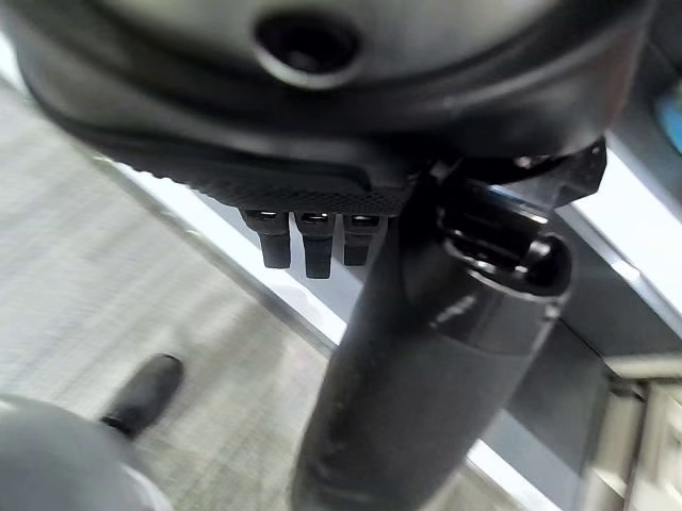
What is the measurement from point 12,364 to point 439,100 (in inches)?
26.36

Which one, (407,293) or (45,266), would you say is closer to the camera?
(407,293)

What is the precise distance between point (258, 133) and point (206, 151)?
0.035ft

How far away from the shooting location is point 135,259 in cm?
54.2

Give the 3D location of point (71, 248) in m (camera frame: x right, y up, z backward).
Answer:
(-0.455, 0.031, -0.516)

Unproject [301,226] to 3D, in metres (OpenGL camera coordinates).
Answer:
(-0.022, 0.016, -0.126)

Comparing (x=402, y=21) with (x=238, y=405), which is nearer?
(x=402, y=21)

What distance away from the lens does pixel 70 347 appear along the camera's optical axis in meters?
0.48

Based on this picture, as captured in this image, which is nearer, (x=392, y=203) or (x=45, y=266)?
(x=392, y=203)

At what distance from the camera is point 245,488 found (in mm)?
511

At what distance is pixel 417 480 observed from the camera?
8.2 cm

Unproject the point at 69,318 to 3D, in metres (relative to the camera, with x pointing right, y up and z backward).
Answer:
(-0.438, -0.078, -0.492)

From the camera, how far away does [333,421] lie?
0.09 m

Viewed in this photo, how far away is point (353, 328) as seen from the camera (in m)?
0.09

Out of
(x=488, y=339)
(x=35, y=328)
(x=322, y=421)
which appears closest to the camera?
(x=488, y=339)

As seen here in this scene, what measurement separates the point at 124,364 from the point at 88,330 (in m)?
0.07

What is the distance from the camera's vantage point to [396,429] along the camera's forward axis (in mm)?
77

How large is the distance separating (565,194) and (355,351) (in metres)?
0.06

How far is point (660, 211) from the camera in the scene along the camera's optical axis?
0.612 ft

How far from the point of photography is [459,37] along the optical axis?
0.135 ft

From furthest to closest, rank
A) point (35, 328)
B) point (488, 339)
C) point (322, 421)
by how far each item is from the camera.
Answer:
point (35, 328) > point (322, 421) > point (488, 339)

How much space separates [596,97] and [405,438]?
0.250 feet

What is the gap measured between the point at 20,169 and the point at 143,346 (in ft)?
1.16
